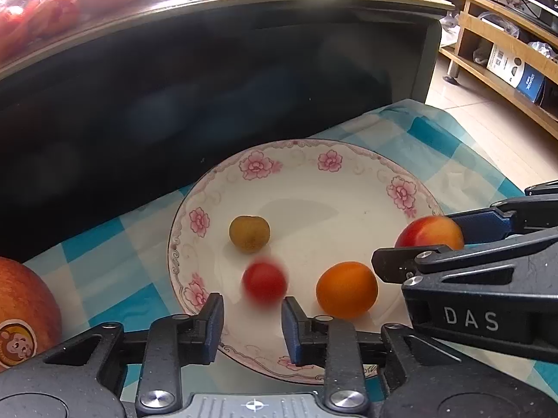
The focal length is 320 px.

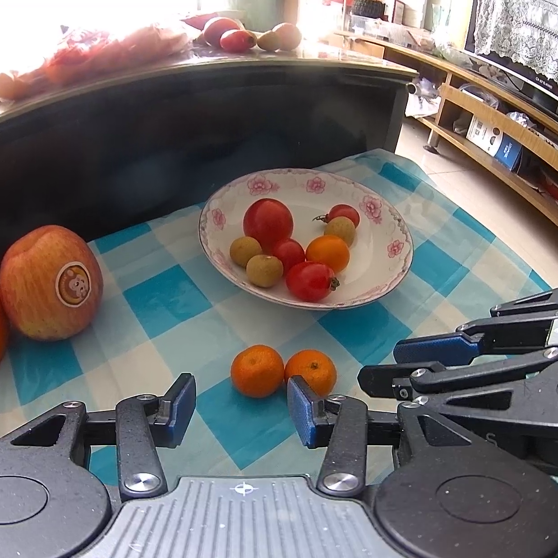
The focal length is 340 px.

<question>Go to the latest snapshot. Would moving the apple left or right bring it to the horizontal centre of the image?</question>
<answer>right</answer>
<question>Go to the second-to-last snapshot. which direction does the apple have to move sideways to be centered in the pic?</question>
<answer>left</answer>
